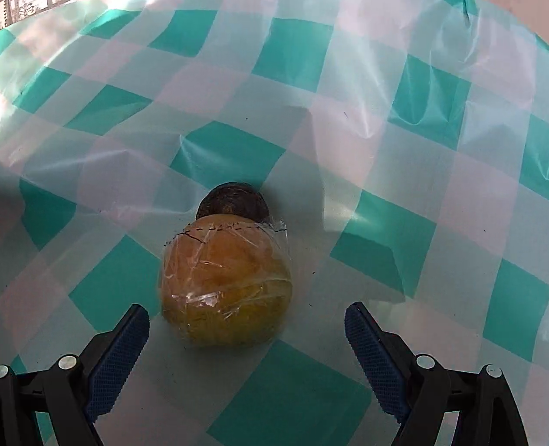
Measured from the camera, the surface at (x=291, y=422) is 4 in away.
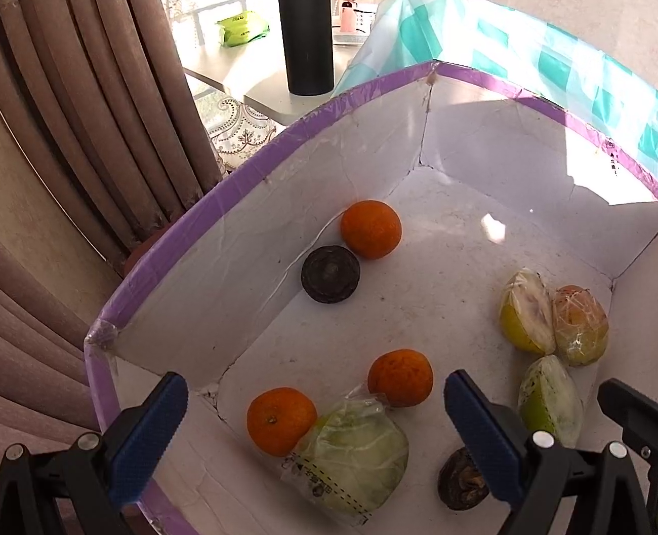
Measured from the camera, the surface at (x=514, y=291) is 7 in away.
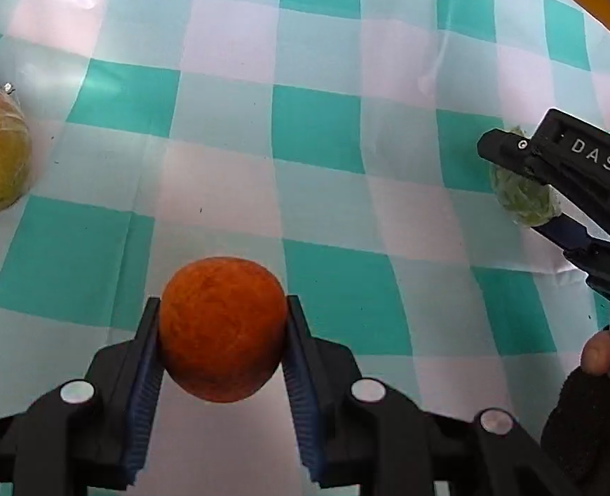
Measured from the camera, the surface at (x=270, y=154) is 9 in away.
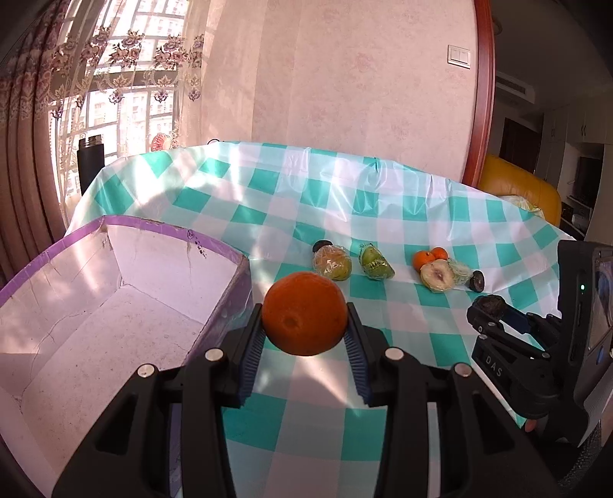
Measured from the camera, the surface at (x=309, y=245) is 17 in away.
